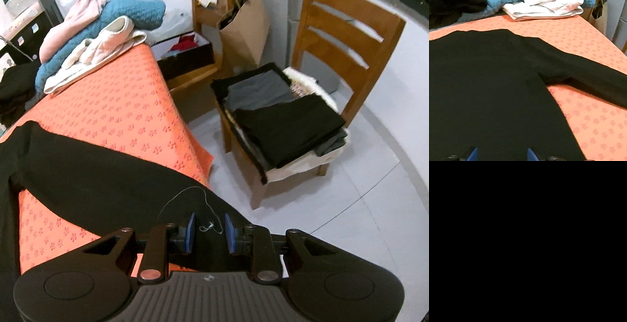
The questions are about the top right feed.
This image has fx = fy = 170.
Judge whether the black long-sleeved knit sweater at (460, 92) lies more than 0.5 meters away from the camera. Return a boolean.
False
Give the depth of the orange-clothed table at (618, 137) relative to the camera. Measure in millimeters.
I'd say 257 millimeters.
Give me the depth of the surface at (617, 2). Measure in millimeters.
Estimated at 1056 millimeters.
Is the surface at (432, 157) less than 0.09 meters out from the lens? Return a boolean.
False
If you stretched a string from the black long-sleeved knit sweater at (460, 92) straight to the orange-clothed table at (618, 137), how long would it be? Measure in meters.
It comes to 0.291 meters.
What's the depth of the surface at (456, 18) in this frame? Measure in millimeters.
I'd say 483 millimeters.
